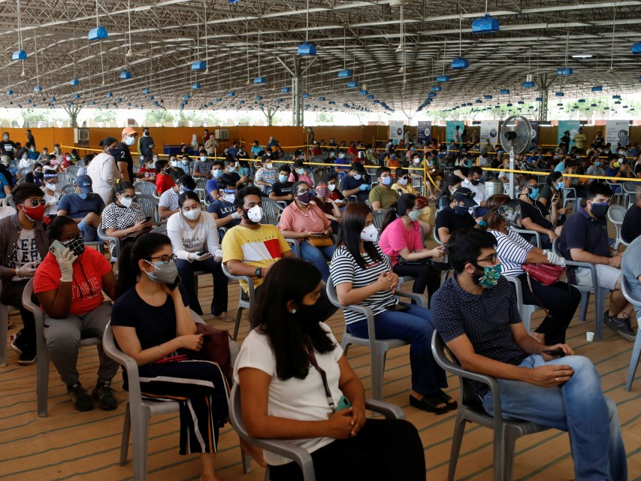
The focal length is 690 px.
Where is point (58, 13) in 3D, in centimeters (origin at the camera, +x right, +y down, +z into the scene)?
(-873, -754, 2281)

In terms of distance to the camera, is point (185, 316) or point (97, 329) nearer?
point (185, 316)

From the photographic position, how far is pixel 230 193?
734cm

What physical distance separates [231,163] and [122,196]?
5.46 meters

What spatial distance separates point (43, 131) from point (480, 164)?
1780 cm

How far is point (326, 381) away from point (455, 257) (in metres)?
0.98

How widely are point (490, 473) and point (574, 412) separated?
0.70m

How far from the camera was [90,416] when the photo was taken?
379 cm

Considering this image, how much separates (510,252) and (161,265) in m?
2.68

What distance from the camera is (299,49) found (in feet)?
48.1

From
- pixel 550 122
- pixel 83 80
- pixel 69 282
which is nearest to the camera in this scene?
pixel 69 282

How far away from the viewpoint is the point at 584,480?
260 cm

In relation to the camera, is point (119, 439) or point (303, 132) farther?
point (303, 132)

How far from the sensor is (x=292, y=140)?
25458 millimetres

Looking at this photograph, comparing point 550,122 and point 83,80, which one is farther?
point 83,80

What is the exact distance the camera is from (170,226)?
5.55 meters

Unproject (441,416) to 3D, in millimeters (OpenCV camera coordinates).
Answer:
(672, 979, 3837)

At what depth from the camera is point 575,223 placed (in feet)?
17.8

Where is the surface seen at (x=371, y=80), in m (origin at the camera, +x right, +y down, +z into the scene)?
(3.04, -9.51, 41.04)

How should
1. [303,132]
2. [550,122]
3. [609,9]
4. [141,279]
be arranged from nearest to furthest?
[141,279] → [609,9] → [303,132] → [550,122]

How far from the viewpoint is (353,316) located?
393cm

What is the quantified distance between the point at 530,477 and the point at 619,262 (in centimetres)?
264

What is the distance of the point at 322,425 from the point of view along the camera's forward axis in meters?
2.32
